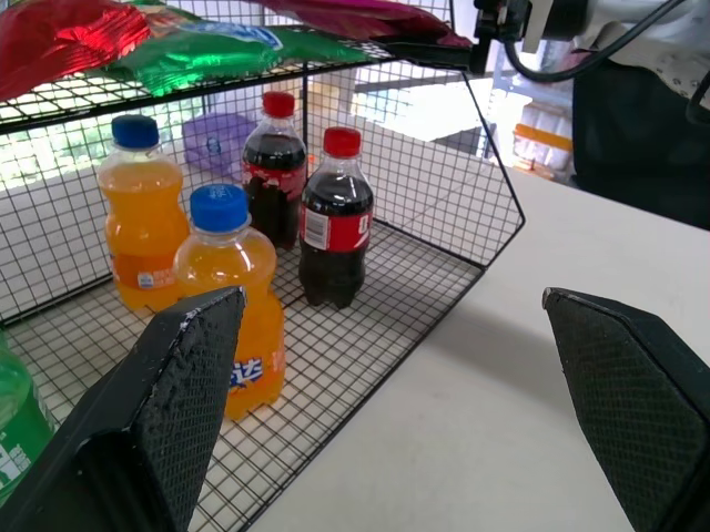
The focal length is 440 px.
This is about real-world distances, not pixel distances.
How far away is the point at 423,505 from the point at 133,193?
0.272m

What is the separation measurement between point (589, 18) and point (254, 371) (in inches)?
11.77

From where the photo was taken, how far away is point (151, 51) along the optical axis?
0.162m

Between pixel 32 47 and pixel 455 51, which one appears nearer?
pixel 32 47

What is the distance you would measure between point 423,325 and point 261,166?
19.7cm

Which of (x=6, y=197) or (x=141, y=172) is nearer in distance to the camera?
(x=141, y=172)

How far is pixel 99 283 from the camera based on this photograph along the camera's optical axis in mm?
382

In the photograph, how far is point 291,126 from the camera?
391 millimetres

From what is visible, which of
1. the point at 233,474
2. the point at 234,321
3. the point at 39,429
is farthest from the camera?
the point at 233,474

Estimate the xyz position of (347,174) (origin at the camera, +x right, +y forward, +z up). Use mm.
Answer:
(-6, 331, 70)

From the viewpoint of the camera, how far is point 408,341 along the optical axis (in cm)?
36.1

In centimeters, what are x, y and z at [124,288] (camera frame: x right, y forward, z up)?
(-17.7, 33.3, -1.6)

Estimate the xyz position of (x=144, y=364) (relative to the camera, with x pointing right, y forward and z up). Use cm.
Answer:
(-3.1, 6.4, -1.4)

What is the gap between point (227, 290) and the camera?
92mm

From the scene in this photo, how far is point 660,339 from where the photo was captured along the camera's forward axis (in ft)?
0.225

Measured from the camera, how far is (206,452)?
3.00 inches

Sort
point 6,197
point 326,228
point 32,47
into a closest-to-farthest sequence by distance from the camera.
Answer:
1. point 32,47
2. point 326,228
3. point 6,197

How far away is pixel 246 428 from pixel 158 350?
24.1cm

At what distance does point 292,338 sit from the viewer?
13.96 inches

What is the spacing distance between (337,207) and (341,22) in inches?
4.85

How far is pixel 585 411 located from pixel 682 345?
25mm

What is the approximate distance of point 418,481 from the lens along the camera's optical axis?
264mm
